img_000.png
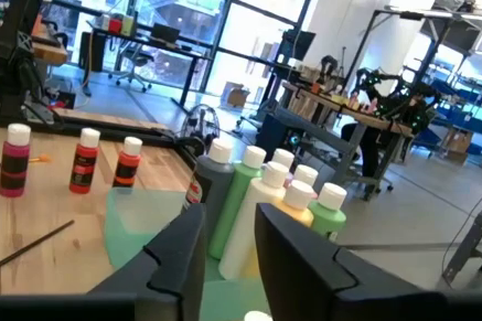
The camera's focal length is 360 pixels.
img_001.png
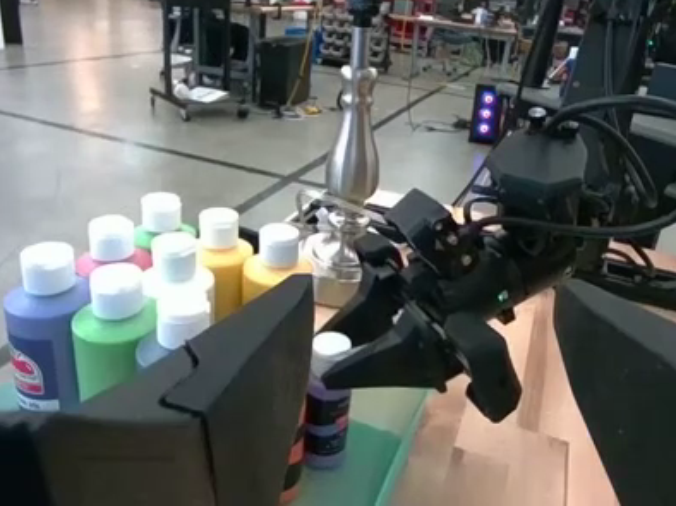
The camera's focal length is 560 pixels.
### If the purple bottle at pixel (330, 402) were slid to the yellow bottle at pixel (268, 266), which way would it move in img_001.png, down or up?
up

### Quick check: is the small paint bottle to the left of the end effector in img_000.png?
yes

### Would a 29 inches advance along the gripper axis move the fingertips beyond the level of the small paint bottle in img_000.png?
yes

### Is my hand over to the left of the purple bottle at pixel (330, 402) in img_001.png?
no

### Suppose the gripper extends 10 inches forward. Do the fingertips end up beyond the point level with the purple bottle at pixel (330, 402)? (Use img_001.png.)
yes

